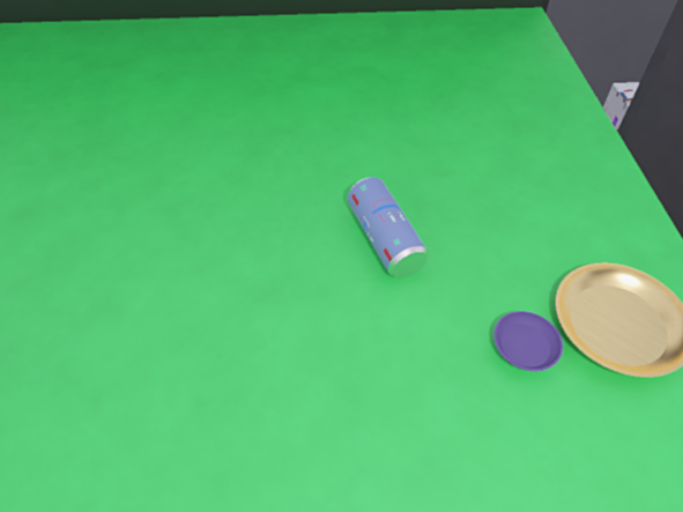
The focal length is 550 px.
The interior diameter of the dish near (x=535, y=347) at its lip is 0.069 metres.
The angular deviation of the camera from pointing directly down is 38°.
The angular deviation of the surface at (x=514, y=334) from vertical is 90°.
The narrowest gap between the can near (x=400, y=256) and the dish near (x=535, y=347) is 0.107 metres.
